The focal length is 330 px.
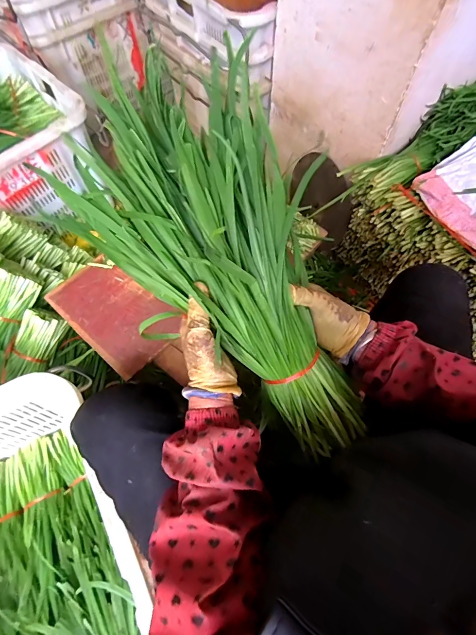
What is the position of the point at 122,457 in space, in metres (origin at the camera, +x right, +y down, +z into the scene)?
(-0.141, 0.172, 0.410)

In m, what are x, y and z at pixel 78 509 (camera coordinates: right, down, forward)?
(-0.275, 0.334, 0.588)

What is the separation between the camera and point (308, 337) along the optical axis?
1.272ft

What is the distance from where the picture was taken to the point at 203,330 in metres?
0.349

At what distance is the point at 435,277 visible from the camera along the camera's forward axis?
1.632 ft

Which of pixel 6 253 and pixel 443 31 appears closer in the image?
pixel 443 31

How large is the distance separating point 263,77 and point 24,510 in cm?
106.9

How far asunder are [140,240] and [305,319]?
20.6cm

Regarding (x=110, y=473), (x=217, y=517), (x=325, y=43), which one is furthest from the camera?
(x=325, y=43)

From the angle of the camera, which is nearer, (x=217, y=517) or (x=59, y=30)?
(x=217, y=517)

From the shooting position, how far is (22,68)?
0.875 metres

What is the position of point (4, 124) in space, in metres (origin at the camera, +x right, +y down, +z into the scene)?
(-0.581, -0.483, 0.833)

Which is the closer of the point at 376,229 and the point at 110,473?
the point at 110,473

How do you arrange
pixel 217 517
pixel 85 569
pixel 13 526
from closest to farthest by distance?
pixel 217 517, pixel 85 569, pixel 13 526

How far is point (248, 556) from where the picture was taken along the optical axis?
0.289 m

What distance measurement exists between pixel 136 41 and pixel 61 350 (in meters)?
0.998

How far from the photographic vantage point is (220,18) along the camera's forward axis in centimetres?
71.9

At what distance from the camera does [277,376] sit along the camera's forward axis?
387mm

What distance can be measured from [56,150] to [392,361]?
88.4 cm

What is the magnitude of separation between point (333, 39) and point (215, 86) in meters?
0.497

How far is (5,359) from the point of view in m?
0.730

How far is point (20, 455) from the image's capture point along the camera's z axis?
0.645m

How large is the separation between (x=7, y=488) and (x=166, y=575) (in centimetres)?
52.1
